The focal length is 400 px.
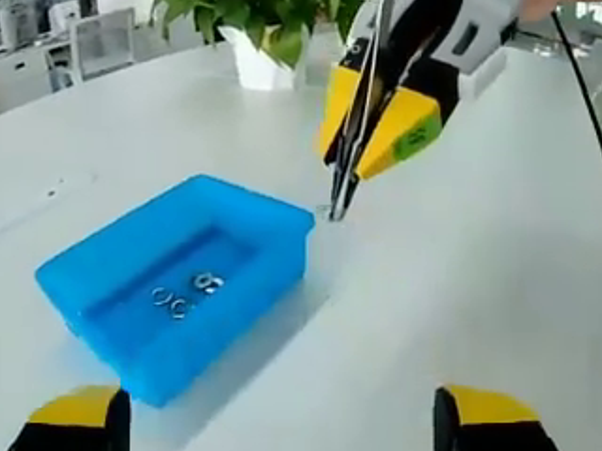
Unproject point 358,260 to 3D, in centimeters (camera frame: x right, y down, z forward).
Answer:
(4.6, 2.8, 31.6)

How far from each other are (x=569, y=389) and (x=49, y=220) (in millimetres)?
487

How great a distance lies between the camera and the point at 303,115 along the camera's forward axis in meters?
0.60

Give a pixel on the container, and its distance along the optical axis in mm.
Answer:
(177, 279), 294 mm

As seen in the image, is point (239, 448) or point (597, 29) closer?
point (239, 448)

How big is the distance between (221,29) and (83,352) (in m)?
0.65

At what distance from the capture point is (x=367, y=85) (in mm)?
181

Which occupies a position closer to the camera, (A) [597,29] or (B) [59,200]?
(B) [59,200]

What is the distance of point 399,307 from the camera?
0.27 metres

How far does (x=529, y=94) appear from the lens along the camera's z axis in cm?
76.7

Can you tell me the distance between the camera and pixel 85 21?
194.7cm

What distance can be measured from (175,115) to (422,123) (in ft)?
1.77

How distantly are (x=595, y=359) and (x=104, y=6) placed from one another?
3.96m

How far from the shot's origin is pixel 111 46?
219.9cm

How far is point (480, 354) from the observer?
234 millimetres

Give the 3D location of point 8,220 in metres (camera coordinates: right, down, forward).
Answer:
(-0.331, -0.003, 0.362)

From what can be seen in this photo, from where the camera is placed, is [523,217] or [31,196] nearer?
[523,217]

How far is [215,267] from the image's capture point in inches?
12.06
